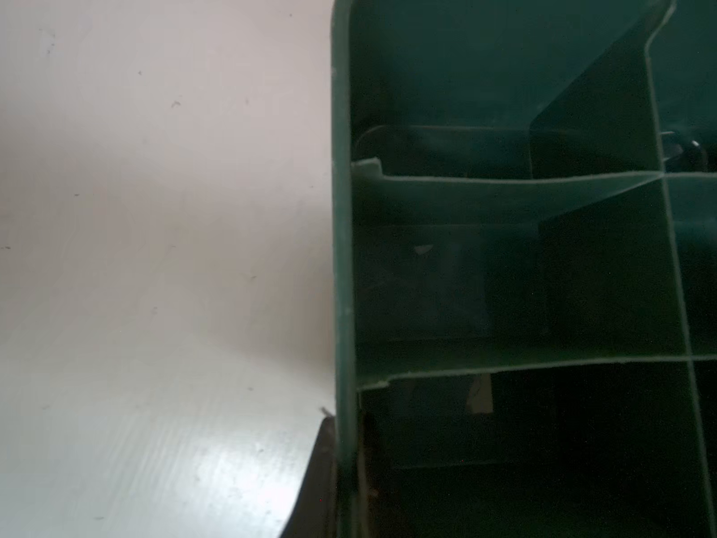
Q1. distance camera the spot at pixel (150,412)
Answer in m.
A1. 0.153 meters

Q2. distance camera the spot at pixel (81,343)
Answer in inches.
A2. 6.1 inches

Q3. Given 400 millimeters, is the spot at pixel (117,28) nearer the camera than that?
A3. yes

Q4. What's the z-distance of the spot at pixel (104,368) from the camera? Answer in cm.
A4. 15.3 centimeters

